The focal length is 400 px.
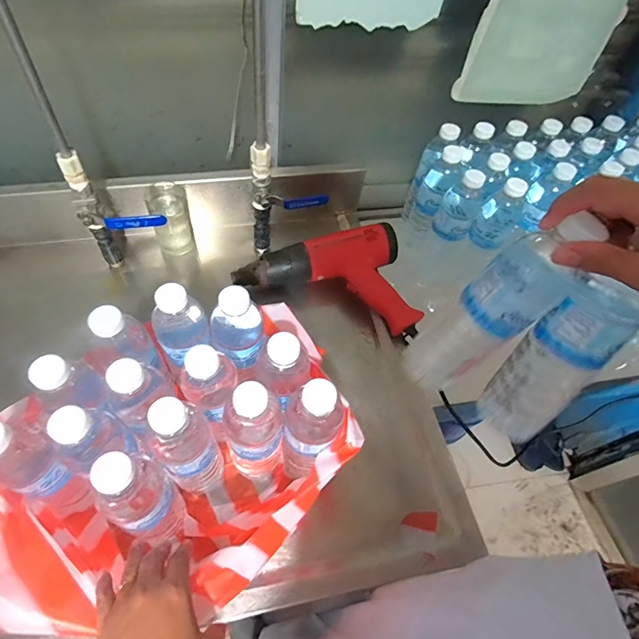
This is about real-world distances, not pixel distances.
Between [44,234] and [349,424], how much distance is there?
2.026 feet

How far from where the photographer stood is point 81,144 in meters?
0.65

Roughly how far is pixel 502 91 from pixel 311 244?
40.7 cm

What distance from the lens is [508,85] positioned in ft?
2.31

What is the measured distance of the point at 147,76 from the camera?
62.0cm

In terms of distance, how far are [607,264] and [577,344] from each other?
7.1 centimetres

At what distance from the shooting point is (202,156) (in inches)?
27.62

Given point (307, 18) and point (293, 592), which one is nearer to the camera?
point (293, 592)

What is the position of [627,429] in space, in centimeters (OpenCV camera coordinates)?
(93.2, 33.8, 128.2)

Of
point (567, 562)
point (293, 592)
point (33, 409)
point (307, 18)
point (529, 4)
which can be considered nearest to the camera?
point (567, 562)

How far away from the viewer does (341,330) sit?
66.0cm

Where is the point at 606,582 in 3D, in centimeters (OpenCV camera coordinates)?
(17.4, 16.2, 25.1)

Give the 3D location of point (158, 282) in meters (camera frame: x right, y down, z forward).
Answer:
(-0.286, -0.065, 0.703)

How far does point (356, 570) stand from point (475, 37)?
0.76 metres

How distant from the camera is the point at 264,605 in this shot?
0.43m

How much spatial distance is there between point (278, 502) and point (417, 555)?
0.17 m

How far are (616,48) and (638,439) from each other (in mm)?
1025

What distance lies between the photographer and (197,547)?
0.45 meters

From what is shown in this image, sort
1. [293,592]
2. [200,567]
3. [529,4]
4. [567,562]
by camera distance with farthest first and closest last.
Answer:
[529,4], [293,592], [200,567], [567,562]

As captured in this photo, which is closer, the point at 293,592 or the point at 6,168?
the point at 293,592

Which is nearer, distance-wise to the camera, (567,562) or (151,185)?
(567,562)

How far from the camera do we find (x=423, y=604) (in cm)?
32.2

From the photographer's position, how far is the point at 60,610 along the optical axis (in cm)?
31.2
